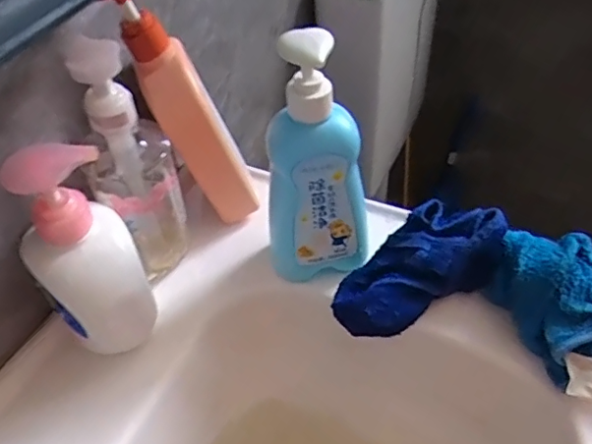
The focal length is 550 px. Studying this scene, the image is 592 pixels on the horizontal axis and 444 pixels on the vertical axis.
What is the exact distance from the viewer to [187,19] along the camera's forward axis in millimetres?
526

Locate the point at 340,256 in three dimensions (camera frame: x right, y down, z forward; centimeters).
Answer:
(3.7, 2.9, 46.0)

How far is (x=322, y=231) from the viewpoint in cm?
43.4

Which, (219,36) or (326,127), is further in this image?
(219,36)

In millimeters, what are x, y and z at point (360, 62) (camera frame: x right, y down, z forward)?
(94, -233, 802)

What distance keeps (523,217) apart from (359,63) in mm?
960

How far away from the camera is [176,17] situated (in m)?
0.506

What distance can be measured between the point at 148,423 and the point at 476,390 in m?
0.260

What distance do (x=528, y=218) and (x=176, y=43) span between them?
4.413 ft

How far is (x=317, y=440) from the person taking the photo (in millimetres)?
462

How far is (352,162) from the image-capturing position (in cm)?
39.4

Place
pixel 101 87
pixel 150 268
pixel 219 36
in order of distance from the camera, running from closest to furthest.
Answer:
pixel 101 87 → pixel 150 268 → pixel 219 36

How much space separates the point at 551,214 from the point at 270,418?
1.278 metres

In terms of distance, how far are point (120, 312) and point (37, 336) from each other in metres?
0.104

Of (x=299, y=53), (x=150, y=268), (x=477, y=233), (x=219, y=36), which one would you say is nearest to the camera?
(x=299, y=53)

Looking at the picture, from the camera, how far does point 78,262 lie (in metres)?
0.362

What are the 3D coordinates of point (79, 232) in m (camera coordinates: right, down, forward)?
(-0.142, 0.007, 0.360)

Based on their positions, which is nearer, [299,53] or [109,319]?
[299,53]

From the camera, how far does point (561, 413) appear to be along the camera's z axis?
38.5 centimetres

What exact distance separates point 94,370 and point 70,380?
0.063ft

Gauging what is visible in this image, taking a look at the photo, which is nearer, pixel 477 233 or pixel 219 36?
pixel 477 233

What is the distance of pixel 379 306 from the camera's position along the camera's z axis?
413 millimetres

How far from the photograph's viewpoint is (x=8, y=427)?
410 mm
